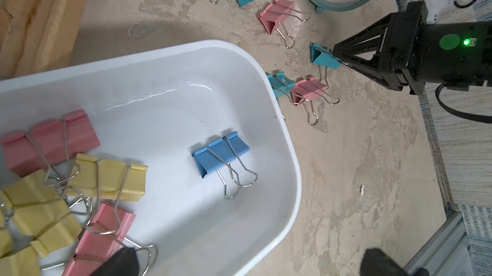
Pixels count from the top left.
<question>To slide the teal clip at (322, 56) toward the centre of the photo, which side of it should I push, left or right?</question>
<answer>Right.</answer>
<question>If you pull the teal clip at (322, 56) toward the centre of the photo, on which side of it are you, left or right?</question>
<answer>Left.</answer>
